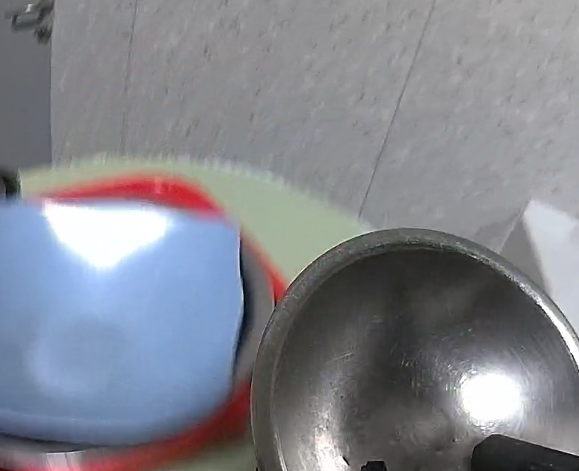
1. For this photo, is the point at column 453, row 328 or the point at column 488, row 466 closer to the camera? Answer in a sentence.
Checking the point at column 453, row 328 against the point at column 488, row 466, the one with less depth is the point at column 488, row 466.
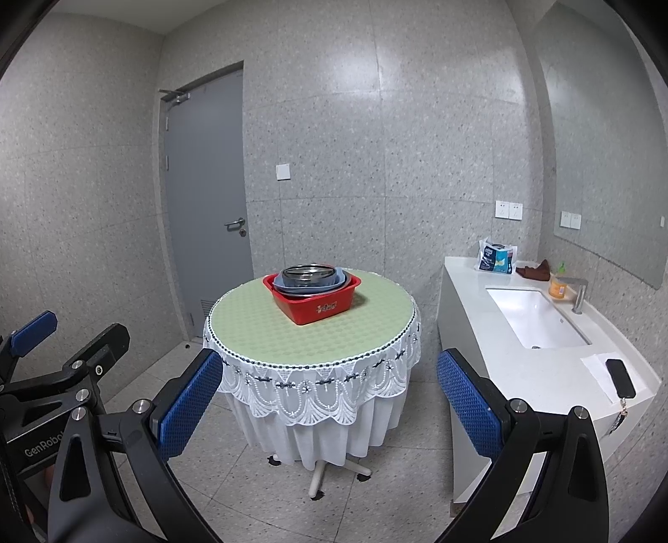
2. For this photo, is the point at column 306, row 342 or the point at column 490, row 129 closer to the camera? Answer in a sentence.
Checking the point at column 306, row 342 against the point at column 490, row 129, the one with less depth is the point at column 306, row 342.
